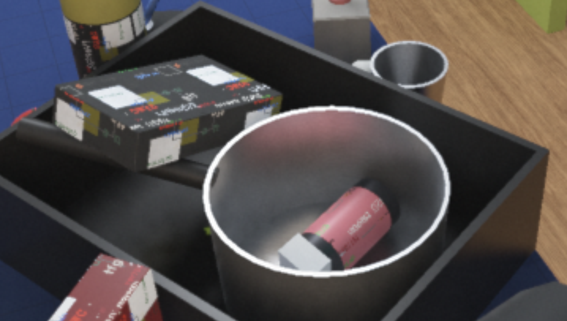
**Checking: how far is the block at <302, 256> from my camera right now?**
827mm

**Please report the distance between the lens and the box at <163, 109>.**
857mm

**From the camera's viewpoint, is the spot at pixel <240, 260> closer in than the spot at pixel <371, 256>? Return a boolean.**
true

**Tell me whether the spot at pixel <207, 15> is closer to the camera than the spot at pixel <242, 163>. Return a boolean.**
false

